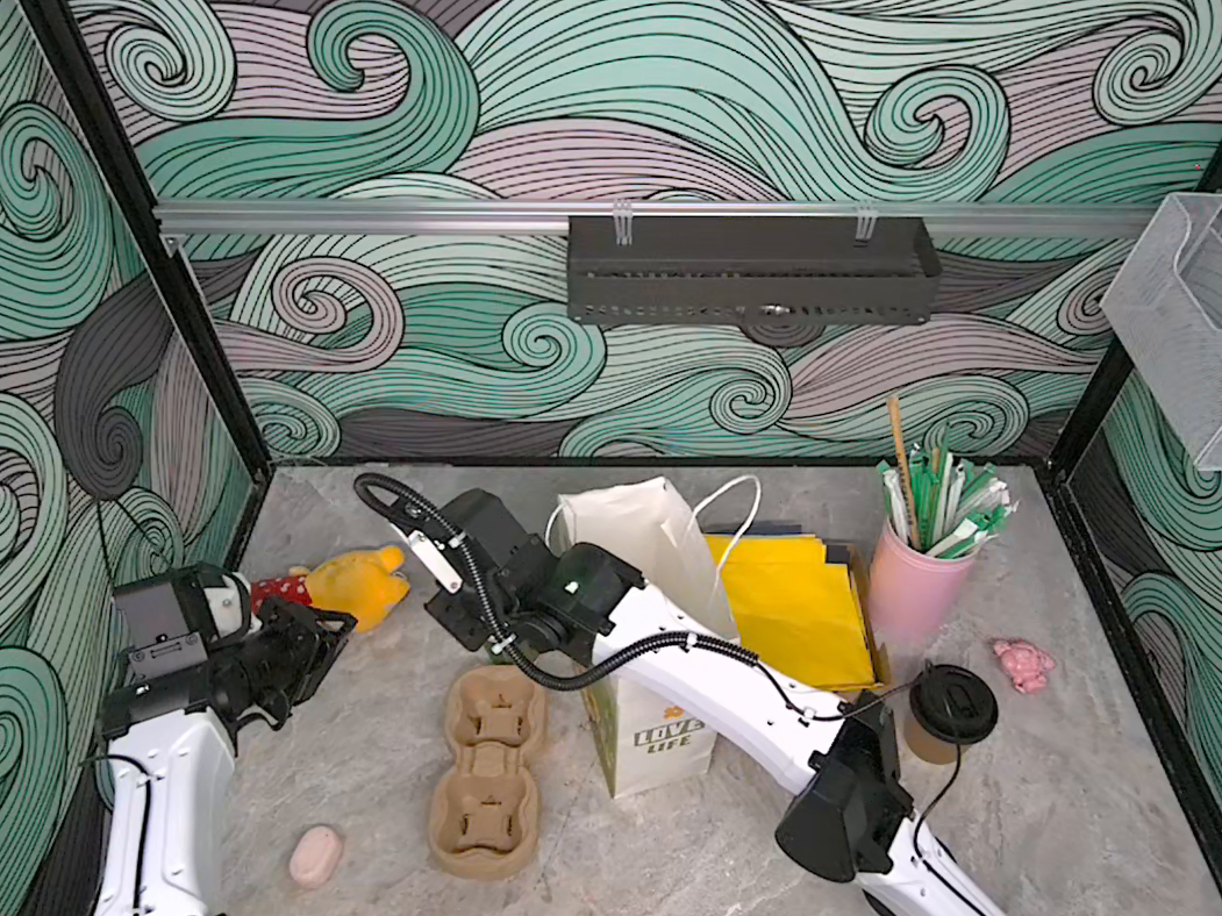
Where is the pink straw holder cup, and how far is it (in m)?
(915, 595), 1.016 m
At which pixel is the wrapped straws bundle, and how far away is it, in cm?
(943, 505), 96.3 cm
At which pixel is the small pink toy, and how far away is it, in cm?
(1027, 666), 97.4 cm
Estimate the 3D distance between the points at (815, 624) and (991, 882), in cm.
32.7
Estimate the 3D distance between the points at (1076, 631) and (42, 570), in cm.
115.2
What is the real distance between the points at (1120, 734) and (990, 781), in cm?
18.0
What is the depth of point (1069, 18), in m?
0.832
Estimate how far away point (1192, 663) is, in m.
1.003
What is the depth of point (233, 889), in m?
0.848
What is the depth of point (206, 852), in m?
0.479
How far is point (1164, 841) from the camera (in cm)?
88.2
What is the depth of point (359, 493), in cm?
67.3
